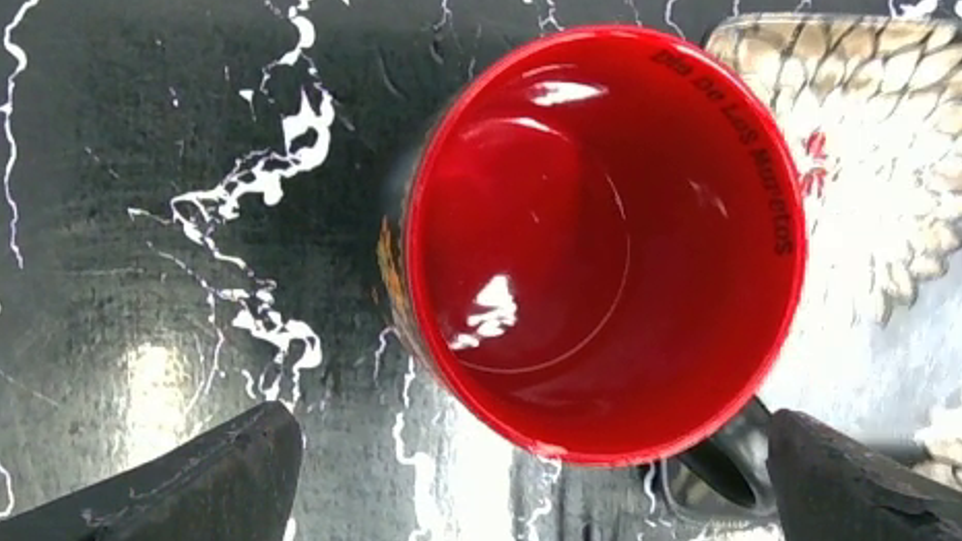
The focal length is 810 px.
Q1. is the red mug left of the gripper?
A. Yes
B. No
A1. B

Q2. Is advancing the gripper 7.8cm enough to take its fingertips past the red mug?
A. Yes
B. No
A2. B

